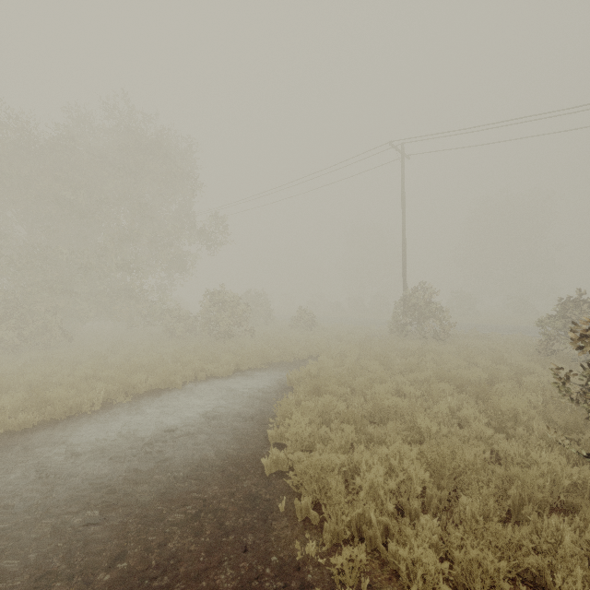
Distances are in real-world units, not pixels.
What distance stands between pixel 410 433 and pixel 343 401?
2.36 metres

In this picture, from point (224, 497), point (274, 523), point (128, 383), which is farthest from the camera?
point (128, 383)

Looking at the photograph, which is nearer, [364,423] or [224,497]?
[224,497]

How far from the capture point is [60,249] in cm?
1500

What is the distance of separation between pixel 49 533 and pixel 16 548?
0.32 metres

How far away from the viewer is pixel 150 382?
993 cm

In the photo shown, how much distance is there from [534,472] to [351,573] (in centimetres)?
312

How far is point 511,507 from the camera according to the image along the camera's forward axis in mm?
4027

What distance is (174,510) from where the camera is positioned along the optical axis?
430 centimetres

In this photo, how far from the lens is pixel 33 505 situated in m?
4.45

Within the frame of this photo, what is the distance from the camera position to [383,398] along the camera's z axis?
7.00 metres

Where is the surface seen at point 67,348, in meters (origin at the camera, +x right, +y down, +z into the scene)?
(-11.63, 2.76, 15.09)

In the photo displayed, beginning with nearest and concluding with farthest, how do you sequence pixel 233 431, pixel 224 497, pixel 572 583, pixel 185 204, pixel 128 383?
pixel 572 583 → pixel 224 497 → pixel 233 431 → pixel 128 383 → pixel 185 204

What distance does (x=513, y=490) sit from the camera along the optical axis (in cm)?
409

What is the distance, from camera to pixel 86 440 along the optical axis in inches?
256

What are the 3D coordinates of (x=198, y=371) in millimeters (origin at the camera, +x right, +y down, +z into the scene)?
(-3689, 2912, 11297)

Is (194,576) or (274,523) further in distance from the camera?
(274,523)

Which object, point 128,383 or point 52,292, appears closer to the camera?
point 128,383

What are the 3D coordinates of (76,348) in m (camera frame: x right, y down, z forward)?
(-10.43, 2.58, 14.12)

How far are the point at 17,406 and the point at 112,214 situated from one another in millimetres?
13963

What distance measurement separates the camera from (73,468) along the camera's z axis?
5418mm
